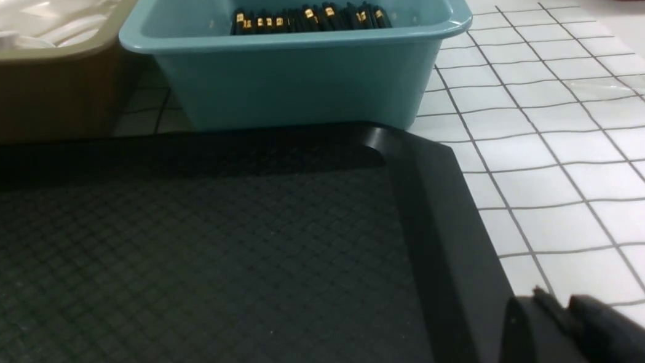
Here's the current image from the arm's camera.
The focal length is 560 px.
Pixel (x=16, y=168) or pixel (x=461, y=204), which one's closer?
pixel (x=461, y=204)
I need to know: is pixel (x=629, y=221) over 500 mm from the camera?
no
depth from camera for pixel (x=359, y=278)
In millimeters, please. Number only.
306
How much distance separates the camera from pixel (x=434, y=145), in millimeters? Number only.
353
Is pixel (x=296, y=119) more than 180 mm from where the picture was taken?
yes
What's the range from the camera to pixel (x=371, y=120), in millimeters? Number only.
416
